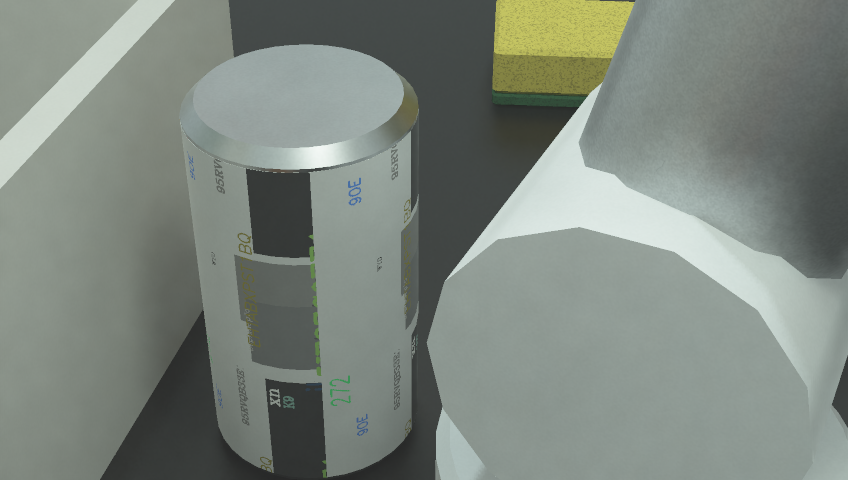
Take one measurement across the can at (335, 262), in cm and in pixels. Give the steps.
Actual size ~ 6.3 cm
Edge pixels: (198, 262), (417, 262)
Apparent size = 417 - 198 = 219 px
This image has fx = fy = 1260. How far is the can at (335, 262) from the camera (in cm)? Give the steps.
Depth = focal length * actual size / apparent size = 1260 * 6.3 / 219 = 36.2 cm
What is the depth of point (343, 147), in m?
0.327
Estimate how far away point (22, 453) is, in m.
0.343
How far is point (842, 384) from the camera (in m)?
0.433
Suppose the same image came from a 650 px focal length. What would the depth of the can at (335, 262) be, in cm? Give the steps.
Depth = focal length * actual size / apparent size = 650 * 6.3 / 219 = 18.7 cm
